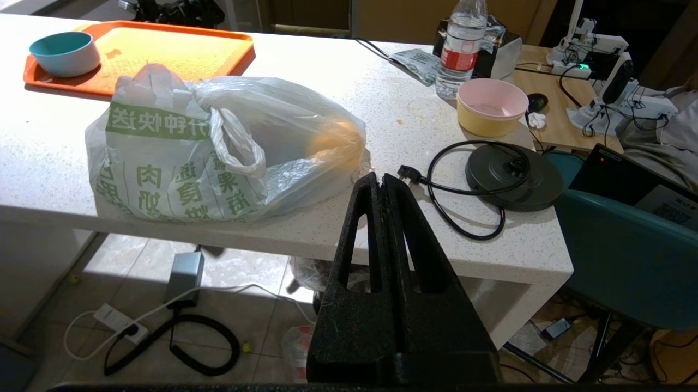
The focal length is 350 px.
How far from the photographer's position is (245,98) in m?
0.421

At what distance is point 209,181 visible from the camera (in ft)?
1.288

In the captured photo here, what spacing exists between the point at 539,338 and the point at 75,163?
1.468 m

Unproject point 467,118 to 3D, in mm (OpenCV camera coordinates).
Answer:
(196, -126, 608)

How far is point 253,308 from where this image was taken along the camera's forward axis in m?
1.197

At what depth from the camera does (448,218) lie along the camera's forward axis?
480mm

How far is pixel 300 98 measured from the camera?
45.6cm

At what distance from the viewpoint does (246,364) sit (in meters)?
1.082

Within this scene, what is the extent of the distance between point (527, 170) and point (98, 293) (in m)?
1.448

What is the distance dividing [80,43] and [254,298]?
0.864 m

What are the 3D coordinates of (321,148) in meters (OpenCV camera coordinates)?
(-0.039, -0.056, 0.453)

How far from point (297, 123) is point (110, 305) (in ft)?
3.960

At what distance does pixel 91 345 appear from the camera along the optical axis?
1145 millimetres

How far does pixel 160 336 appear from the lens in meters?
1.148

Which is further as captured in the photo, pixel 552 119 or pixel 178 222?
pixel 552 119

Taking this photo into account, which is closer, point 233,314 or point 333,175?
point 333,175

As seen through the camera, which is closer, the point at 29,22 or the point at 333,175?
the point at 333,175

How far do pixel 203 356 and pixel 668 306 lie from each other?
1183 mm

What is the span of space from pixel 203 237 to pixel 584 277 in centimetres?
73.6

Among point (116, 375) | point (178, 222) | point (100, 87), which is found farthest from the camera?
point (116, 375)

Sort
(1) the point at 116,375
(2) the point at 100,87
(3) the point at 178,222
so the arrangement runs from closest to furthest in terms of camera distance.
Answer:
(3) the point at 178,222 < (2) the point at 100,87 < (1) the point at 116,375

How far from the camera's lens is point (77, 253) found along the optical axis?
1.325 meters

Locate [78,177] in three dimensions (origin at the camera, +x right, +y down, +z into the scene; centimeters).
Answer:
(-38.7, -2.0, 49.7)
